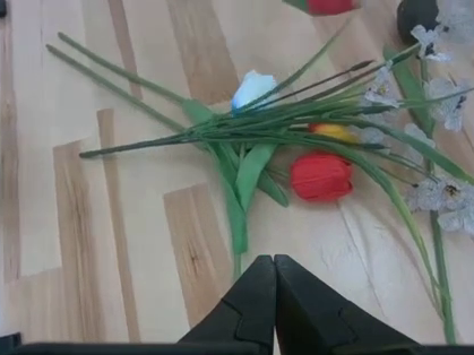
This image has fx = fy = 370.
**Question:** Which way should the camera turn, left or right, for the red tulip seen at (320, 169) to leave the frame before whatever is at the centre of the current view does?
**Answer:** left

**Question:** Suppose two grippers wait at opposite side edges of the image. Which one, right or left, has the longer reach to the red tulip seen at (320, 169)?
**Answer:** left

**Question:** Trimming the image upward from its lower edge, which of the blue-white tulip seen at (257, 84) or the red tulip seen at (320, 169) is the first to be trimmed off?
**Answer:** the red tulip

